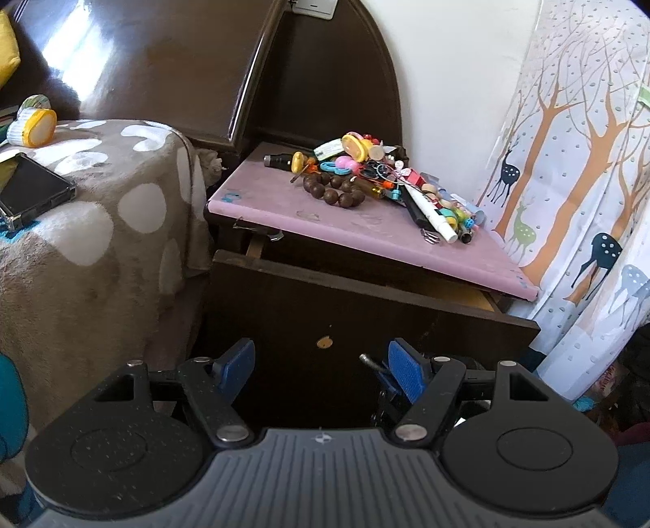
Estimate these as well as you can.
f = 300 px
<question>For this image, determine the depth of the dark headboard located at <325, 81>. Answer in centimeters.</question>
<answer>Roughly 53.8 centimeters.</answer>
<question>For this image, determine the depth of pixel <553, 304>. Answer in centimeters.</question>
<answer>Roughly 38.9 centimeters.</answer>
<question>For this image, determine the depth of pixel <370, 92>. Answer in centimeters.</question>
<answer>Roughly 54.9 centimeters.</answer>
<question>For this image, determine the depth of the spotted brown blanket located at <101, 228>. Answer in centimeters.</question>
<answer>Roughly 20.5 centimeters.</answer>
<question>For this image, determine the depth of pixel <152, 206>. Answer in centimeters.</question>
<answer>Roughly 28.5 centimeters.</answer>
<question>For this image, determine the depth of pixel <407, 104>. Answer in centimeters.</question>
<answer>Roughly 59.1 centimeters.</answer>
